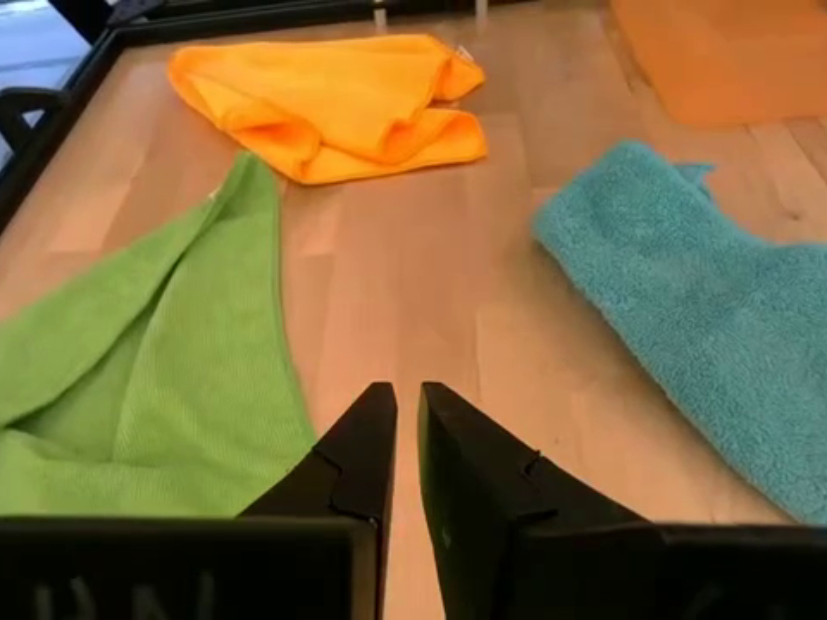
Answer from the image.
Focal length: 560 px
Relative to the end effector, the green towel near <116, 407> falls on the left.
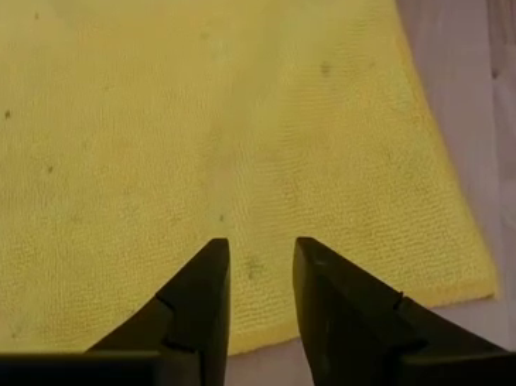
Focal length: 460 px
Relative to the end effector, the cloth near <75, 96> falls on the left.
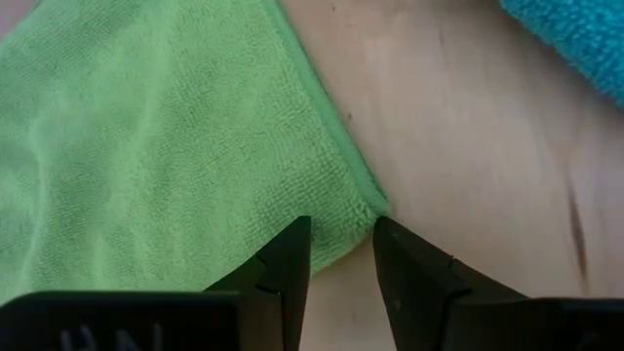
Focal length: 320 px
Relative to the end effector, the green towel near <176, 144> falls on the left.
